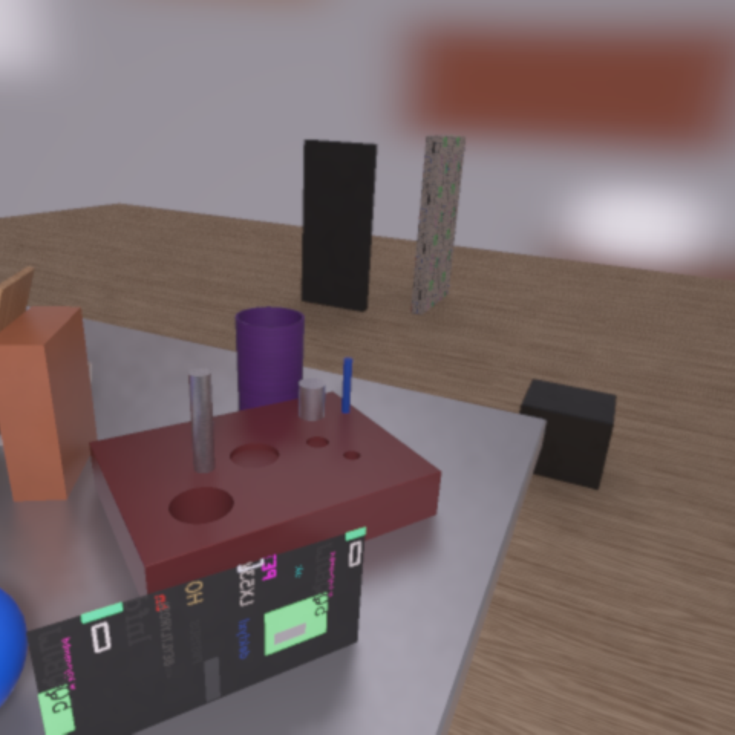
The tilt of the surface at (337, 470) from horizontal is 0°.
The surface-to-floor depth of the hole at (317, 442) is 0.004 m.
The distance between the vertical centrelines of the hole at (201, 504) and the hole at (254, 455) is 0.065 m.
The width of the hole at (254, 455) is 0.035 m.
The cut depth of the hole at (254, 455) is 0.005 m.
